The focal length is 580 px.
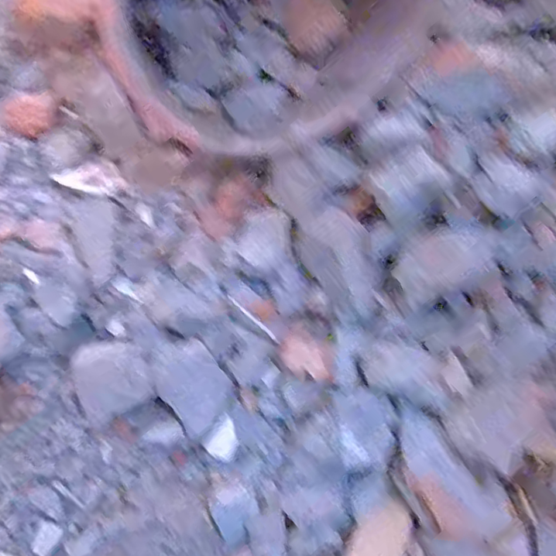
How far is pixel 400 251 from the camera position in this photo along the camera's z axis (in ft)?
1.454

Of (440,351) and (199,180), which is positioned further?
(199,180)

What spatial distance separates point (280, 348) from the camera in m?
0.468

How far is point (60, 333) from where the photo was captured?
48.8 centimetres

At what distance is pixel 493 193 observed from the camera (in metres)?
0.448

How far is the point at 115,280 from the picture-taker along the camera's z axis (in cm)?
48.8

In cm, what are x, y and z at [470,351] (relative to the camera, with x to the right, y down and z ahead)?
(14.9, 5.7, 45.2)

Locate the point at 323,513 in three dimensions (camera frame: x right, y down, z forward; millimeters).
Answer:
(36, 186, 461)

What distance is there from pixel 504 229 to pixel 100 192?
0.339 metres

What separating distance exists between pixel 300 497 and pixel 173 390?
0.133 meters

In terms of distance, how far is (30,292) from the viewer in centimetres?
49.6

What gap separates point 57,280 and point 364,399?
0.274m

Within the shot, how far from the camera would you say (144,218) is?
1.644 feet

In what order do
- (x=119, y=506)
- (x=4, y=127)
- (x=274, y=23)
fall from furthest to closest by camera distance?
(x=4, y=127) → (x=119, y=506) → (x=274, y=23)

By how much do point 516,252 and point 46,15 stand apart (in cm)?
47.3

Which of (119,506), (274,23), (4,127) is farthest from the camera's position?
(4,127)

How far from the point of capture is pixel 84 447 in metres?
0.488

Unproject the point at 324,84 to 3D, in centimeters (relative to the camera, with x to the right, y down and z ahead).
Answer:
(3.5, -14.9, 44.9)

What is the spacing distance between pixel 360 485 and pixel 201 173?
0.944 feet

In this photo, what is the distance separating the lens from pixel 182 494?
1.580 feet

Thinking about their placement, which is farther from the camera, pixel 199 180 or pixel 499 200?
pixel 199 180

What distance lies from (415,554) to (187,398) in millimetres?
213
